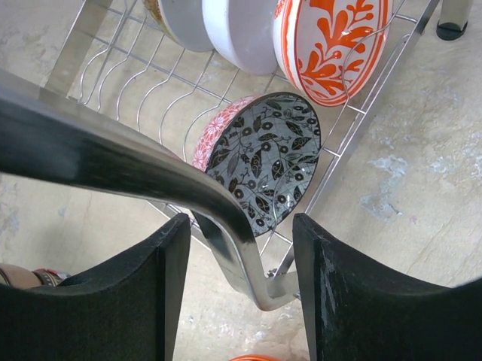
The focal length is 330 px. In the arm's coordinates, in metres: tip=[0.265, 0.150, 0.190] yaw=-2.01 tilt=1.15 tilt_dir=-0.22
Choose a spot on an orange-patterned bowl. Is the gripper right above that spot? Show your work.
Orange-patterned bowl: pixel (319, 28)
Going straight down, the gripper lands at: (327, 236)
Gap right in the image ≈ 0.023 m (measured parallel to the ground, though from here the point appears left of the landing spot)
Gap up in the image ≈ 0.151 m
Image right, in the arm's axes = (cos(yaw), sin(yaw)) = (cos(-2.01), sin(-2.01)) = (-0.425, -0.905)
Image up, in the arm's axes = (-sin(yaw), cos(yaw)) = (0.905, -0.425)
Move = gap right × image right + gap up × image up = 0.023 × (-0.425, -0.905) + 0.151 × (0.905, -0.425) = (0.127, -0.085) m
New position = tip + move = (0.265, 0.150) + (0.127, -0.085) = (0.392, 0.065) m
Distance to move = √(0.127² + (-0.085)²) = 0.153 m
Lined up (within 0.02 m)? 0.153 ≥ 0.02, so no
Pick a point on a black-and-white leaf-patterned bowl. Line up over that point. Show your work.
Black-and-white leaf-patterned bowl: pixel (259, 165)
Going straight down, the gripper lands at: (327, 236)
Gap right in the image ≈ -0.038 m
Gap up in the image ≈ 0.056 m
Image right, in the arm's axes = (cos(yaw), sin(yaw)) = (cos(-2.01), sin(-2.01)) = (-0.425, -0.905)
Image up, in the arm's axes = (-sin(yaw), cos(yaw)) = (0.905, -0.425)
Move = gap right × image right + gap up × image up = -0.038 × (-0.425, -0.905) + 0.056 × (0.905, -0.425) = (0.067, 0.011) m
New position = tip + move = (0.265, 0.150) + (0.067, 0.011) = (0.332, 0.161) m
Distance to move = √(0.067² + 0.011²) = 0.068 m
Lined up before the move (within 0.02 m)? 0.068 ≥ 0.02, so no
